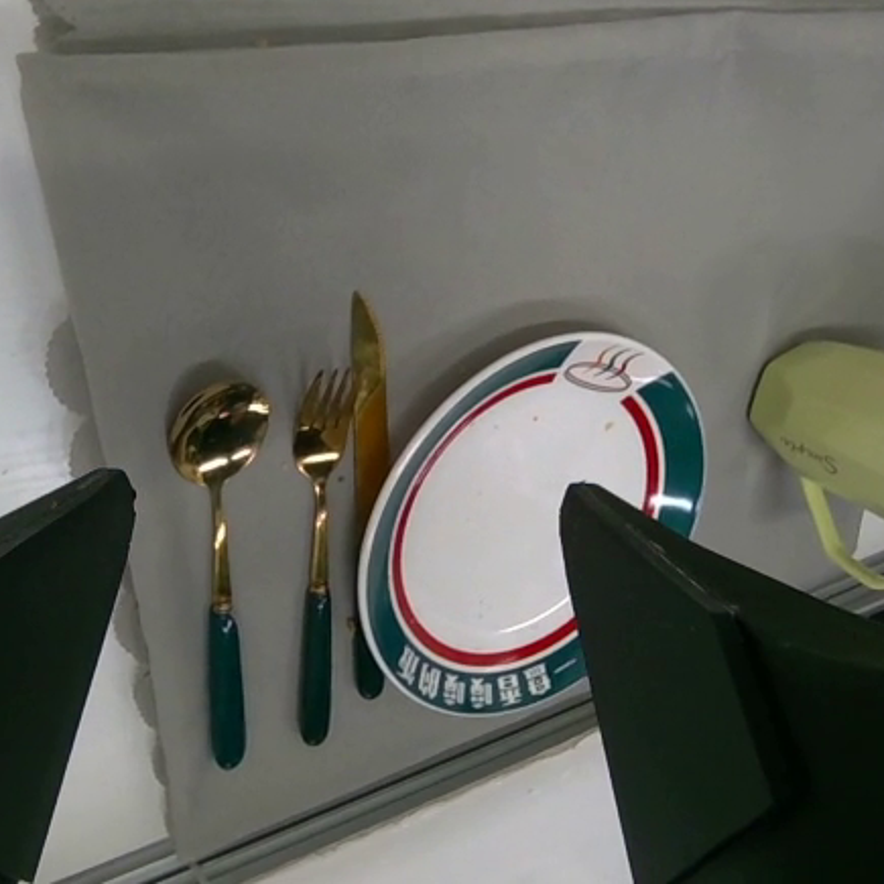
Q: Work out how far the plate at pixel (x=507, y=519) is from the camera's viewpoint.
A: 15.2 inches
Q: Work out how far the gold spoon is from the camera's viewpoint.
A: 12.4 inches
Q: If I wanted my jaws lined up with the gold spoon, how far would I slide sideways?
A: 2.2 inches left
